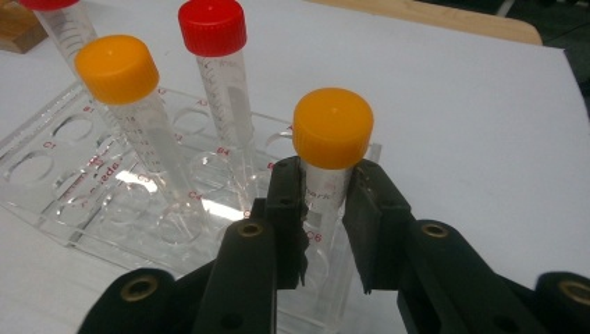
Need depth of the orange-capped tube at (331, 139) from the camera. approx. 0.061 meters
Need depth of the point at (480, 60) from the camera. approx. 0.297 meters
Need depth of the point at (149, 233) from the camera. approx. 0.179 meters
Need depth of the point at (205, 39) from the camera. approx. 0.092 meters
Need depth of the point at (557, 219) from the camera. approx. 0.197 meters
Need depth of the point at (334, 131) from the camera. approx. 0.062 meters
